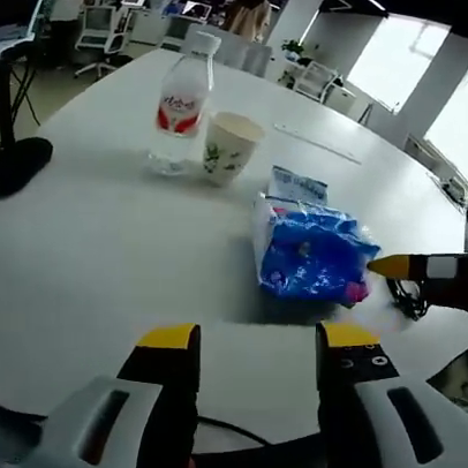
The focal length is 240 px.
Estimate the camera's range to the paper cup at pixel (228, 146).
26.8 cm
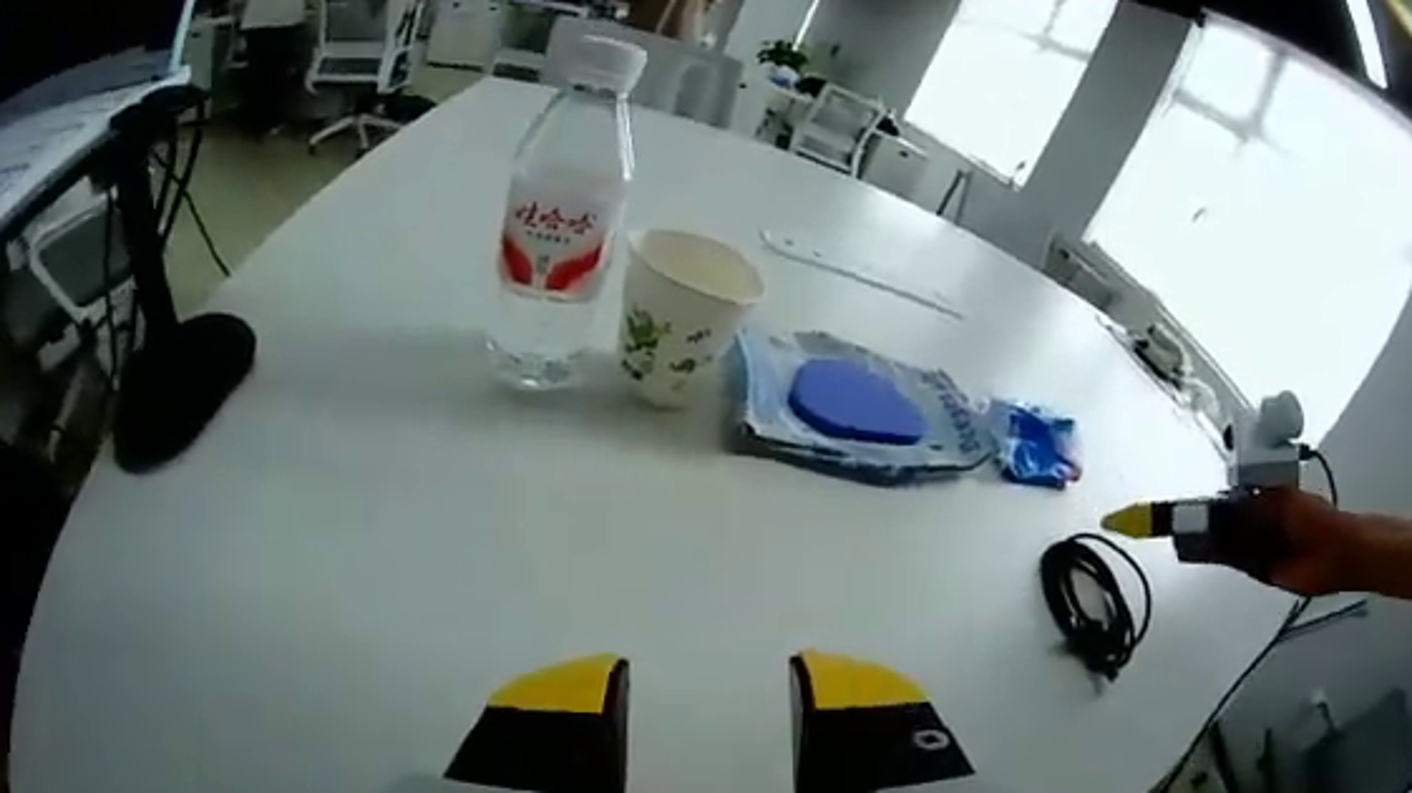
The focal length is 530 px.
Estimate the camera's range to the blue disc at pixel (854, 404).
34.2 cm
